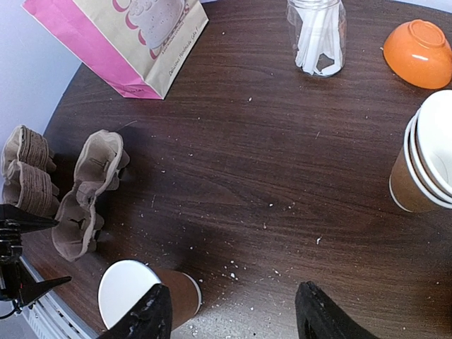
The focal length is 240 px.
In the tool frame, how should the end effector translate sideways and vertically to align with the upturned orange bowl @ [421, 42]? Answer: right 24.9 centimetres / up 15.2 centimetres
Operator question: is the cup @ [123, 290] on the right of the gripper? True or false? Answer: false
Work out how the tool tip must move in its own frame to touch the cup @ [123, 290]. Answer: left 10.0 centimetres / down 9.3 centimetres / forward 6.5 centimetres
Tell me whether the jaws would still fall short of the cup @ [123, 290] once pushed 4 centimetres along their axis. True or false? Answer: true
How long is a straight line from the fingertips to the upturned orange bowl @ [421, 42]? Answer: ~35.1 centimetres
